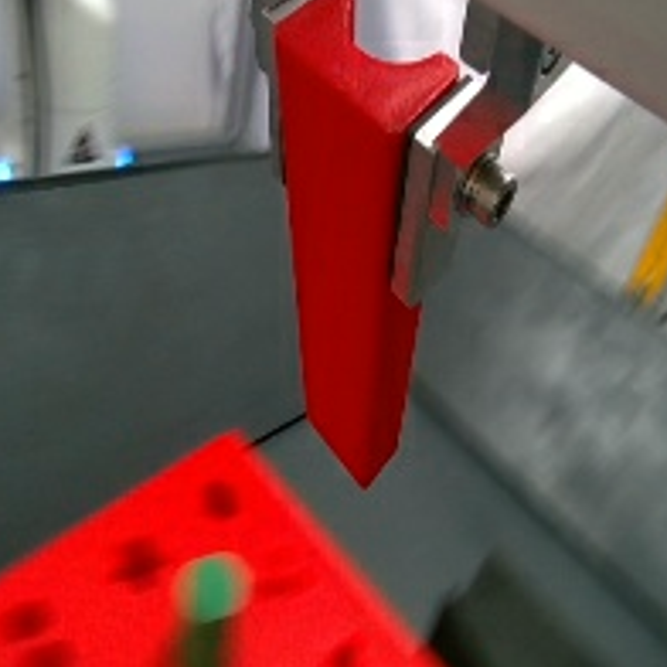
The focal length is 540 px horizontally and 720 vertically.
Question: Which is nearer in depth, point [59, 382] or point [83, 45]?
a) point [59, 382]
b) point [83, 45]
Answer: a) point [59, 382]

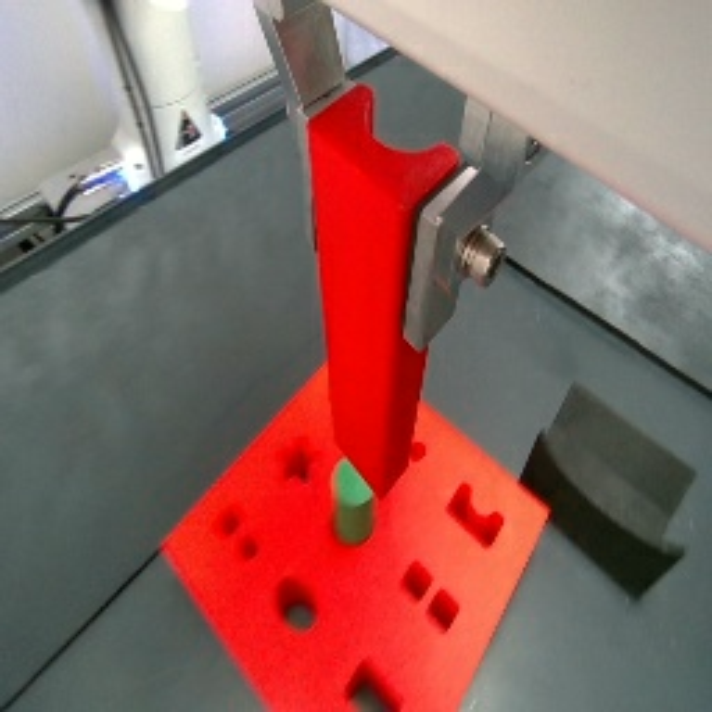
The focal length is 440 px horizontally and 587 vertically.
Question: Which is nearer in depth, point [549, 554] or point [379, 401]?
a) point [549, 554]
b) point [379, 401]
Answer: b) point [379, 401]

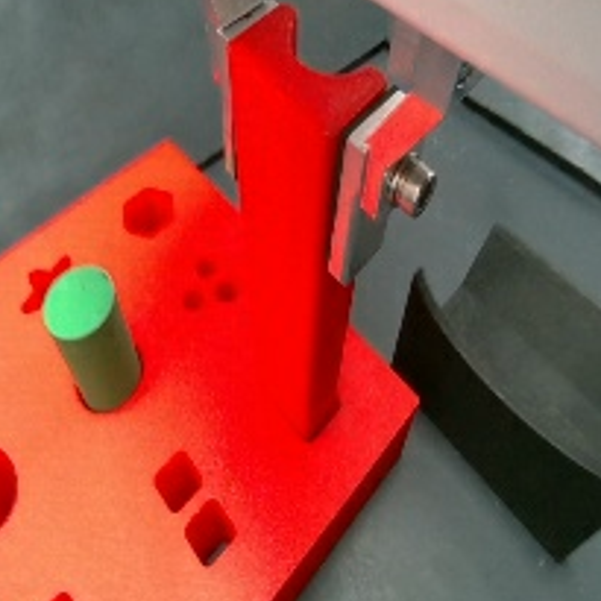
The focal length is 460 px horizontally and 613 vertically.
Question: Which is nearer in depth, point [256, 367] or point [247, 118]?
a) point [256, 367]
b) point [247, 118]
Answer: b) point [247, 118]

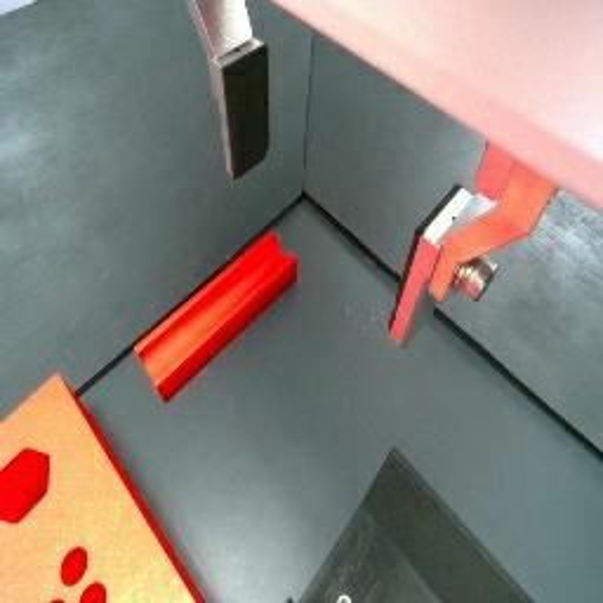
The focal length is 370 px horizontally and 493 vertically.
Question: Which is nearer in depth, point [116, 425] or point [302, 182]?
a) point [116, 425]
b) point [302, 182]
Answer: a) point [116, 425]

